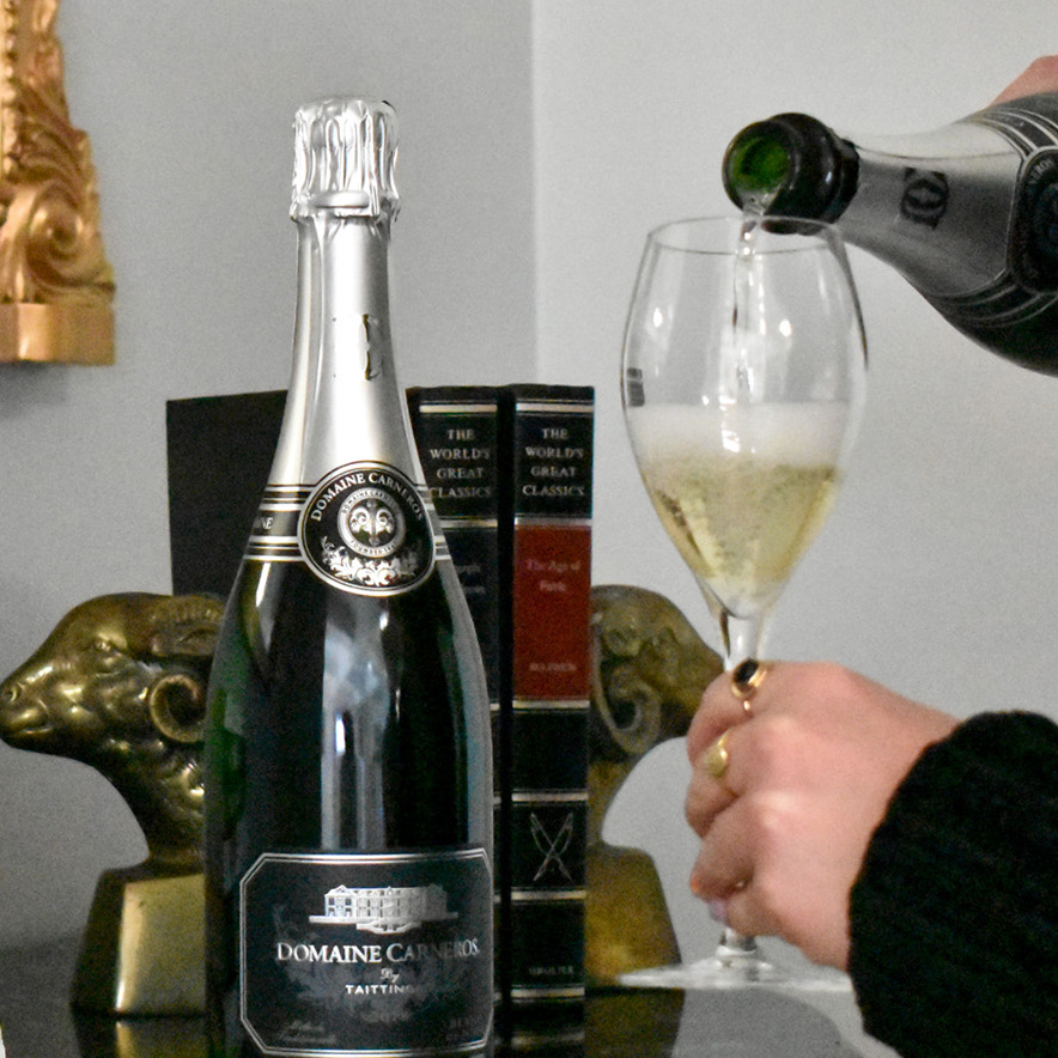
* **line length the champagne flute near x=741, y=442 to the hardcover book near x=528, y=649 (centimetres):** 14
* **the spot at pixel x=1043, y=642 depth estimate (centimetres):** 119
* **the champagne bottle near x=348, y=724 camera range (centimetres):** 79
